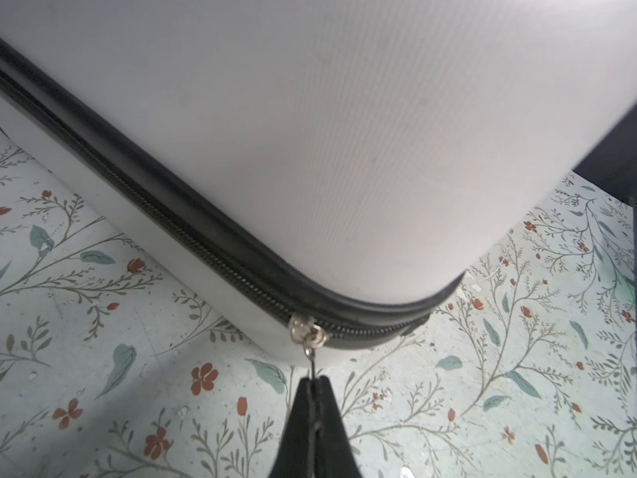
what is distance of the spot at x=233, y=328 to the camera approx. 190 millimeters
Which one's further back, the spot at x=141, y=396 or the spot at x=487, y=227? the spot at x=141, y=396
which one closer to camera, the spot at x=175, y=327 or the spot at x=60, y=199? the spot at x=175, y=327
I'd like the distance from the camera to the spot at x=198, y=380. approx. 166 millimeters
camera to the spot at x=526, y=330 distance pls approx. 261 millimeters
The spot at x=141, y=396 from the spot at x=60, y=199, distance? approx. 163 millimeters
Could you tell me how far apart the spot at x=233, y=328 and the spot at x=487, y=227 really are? approx. 172 millimeters
